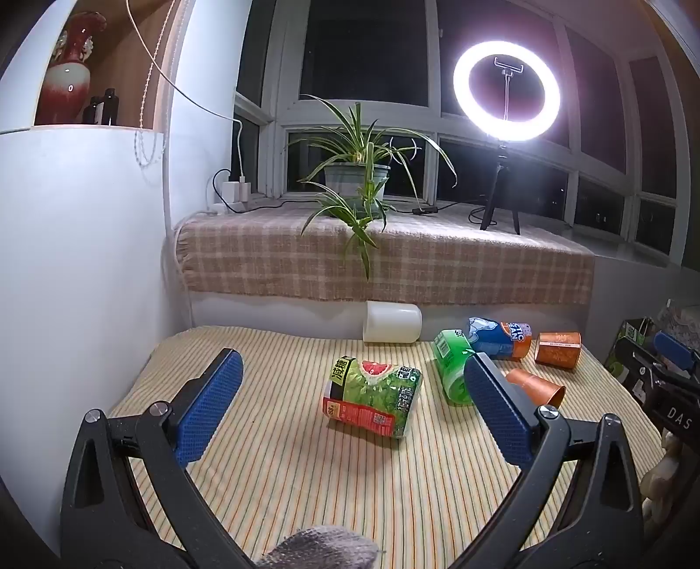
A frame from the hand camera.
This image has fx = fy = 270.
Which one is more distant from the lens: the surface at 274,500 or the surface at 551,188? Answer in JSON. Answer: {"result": "surface at 551,188"}
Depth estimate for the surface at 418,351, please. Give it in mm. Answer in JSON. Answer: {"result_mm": 447}
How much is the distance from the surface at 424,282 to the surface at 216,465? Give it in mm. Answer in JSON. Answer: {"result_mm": 426}
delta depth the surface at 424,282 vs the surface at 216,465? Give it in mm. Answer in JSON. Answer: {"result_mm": 261}
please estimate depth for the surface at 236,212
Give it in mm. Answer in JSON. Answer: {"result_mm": 602}
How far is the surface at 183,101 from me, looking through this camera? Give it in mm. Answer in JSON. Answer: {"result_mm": 396}
